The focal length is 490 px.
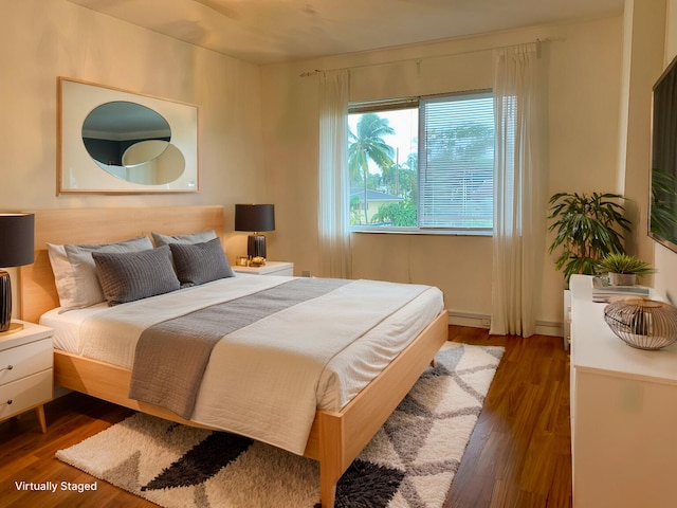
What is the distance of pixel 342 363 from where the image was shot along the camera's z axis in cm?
204

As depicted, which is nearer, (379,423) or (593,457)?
(593,457)

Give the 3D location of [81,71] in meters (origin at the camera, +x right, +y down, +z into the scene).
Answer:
(-1.81, -1.29, 3.45)

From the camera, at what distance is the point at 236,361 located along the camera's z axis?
2.15 meters

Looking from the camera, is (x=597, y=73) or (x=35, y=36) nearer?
(x=35, y=36)

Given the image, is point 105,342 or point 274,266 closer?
point 105,342

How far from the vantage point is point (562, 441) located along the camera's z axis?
250 centimetres

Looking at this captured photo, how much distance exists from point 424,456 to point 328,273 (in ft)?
9.60

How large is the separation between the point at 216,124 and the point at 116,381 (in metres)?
2.89

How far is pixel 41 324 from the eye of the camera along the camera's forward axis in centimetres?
296

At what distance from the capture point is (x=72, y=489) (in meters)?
2.13

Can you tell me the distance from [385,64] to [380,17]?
2.93 ft

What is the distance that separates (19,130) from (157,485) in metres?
2.34

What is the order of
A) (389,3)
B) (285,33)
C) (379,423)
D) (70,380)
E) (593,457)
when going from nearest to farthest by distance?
(593,457)
(379,423)
(70,380)
(389,3)
(285,33)

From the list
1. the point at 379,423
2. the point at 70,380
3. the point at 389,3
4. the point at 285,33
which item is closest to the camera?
the point at 379,423

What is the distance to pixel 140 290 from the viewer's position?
10.2 feet

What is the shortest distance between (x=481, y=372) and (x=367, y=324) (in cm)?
134

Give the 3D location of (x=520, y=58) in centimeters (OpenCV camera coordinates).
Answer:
(156, -167, 417)

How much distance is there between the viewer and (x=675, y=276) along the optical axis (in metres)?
2.20

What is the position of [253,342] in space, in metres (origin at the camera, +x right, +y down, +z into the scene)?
(-0.39, 0.40, 2.21)

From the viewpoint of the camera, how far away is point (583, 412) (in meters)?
1.62

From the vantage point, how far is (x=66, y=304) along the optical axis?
9.87 ft

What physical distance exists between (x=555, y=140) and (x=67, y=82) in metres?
3.82
